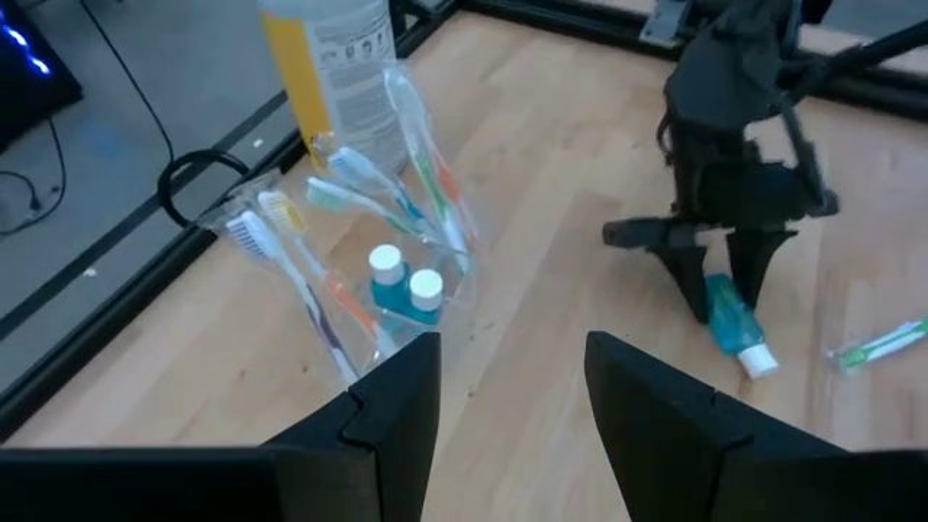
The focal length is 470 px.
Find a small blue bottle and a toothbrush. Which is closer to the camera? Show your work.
Small blue bottle: pixel (732, 321), depth ≈ 38.4 cm
Toothbrush: pixel (253, 234), depth ≈ 25.0 cm
Compare the depths: 25.0 < 38.4
Closer to the camera: toothbrush
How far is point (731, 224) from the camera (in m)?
0.35
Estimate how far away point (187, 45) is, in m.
2.28
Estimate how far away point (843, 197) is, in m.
0.49
